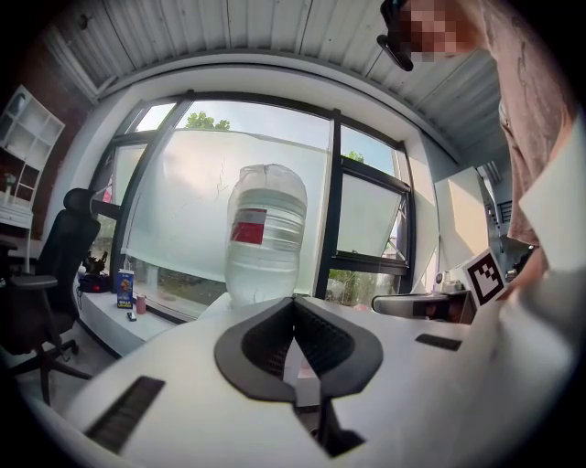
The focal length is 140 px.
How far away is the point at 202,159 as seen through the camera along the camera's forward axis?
954 mm

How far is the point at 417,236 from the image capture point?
1.059 meters

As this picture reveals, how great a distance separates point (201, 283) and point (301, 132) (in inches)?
59.34

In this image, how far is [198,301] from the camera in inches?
32.69

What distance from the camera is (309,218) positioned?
1.021m

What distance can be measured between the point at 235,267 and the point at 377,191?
1.352 metres

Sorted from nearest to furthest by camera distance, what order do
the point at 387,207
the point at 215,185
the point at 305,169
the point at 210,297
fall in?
the point at 210,297 → the point at 215,185 → the point at 305,169 → the point at 387,207

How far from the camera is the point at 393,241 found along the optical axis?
3.911 feet

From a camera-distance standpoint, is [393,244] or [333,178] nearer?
[333,178]

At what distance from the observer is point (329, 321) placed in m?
0.064

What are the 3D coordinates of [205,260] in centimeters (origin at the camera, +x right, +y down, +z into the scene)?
(-60.8, 20.1, 87.2)

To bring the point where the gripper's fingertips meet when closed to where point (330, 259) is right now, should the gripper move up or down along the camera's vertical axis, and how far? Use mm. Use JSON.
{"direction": "down", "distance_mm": 135}

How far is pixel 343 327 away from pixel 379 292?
1.429 meters

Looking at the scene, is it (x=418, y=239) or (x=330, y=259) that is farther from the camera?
(x=418, y=239)

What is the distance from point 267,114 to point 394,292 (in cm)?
217.0

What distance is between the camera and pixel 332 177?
1.018 meters

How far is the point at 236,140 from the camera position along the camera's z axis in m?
1.018

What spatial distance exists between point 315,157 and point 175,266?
1418 millimetres

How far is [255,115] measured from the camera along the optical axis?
3.542 feet

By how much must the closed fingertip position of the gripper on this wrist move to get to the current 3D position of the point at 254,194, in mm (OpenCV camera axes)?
(-116, -161, 270)

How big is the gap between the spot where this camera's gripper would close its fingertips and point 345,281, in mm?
1104

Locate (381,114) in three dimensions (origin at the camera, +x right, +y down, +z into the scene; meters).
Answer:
(0.938, -1.234, 1.040)

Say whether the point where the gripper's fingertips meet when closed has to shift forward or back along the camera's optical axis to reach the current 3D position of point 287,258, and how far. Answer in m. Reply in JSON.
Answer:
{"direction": "forward", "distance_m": 0.283}

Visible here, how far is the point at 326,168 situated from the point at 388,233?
2.702 feet

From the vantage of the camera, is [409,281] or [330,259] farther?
[409,281]

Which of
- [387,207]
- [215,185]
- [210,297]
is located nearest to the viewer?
[210,297]

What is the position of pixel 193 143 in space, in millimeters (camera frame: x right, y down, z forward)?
(-875, -784, 956)
